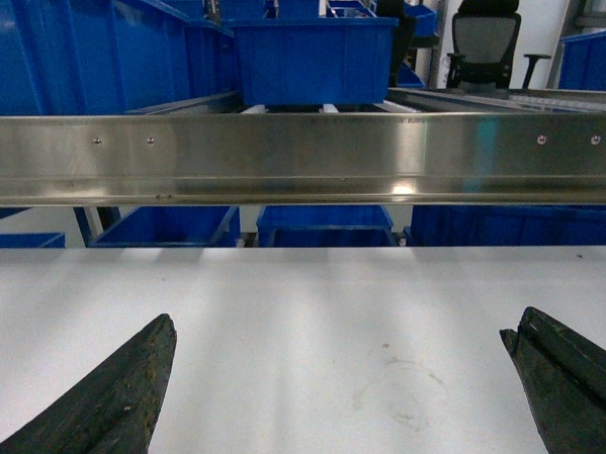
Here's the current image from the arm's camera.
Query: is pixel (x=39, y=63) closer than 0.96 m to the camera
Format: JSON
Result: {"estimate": true}
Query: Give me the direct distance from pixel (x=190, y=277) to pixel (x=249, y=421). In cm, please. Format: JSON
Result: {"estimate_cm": 21.3}
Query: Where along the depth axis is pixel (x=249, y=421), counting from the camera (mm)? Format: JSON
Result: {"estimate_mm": 310}
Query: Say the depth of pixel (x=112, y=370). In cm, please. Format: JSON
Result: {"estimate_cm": 7.7}
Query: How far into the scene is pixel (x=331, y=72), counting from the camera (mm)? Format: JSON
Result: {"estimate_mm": 895}
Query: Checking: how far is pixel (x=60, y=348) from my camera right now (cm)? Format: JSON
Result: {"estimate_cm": 38.5}
